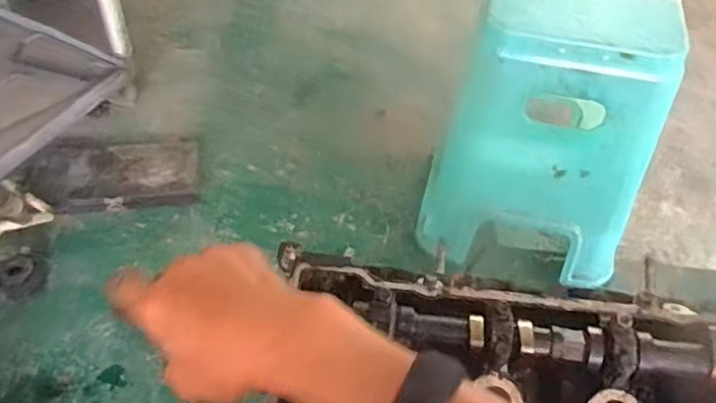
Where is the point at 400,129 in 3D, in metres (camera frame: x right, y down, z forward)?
(0.099, -0.164, 1.486)

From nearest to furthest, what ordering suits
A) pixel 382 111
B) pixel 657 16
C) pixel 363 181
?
pixel 657 16 < pixel 363 181 < pixel 382 111

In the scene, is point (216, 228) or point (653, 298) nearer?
point (653, 298)

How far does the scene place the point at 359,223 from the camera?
1.262 m

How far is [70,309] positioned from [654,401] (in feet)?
2.898

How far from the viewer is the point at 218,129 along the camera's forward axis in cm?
140.2

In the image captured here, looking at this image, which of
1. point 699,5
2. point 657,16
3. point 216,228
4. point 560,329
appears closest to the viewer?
point 560,329

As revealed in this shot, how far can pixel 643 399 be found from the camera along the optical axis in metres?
0.451

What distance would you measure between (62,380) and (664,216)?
3.826 ft

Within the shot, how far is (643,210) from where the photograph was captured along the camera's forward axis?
1.322 m

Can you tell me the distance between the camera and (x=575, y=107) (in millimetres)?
941

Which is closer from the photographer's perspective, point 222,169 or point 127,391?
point 127,391

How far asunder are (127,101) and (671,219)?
1173 millimetres

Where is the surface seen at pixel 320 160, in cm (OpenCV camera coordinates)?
(-8.1, -8.5, 138.3)

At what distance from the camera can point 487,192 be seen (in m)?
1.091

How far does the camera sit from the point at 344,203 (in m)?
1.294

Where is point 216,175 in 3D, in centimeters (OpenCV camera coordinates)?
(-28.3, -4.9, 128.4)

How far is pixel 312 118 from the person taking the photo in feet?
4.821

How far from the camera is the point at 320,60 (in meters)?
1.612

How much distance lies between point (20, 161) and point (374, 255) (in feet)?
2.218

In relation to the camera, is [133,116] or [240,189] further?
[133,116]

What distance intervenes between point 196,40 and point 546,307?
1337mm

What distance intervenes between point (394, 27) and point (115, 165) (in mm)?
865
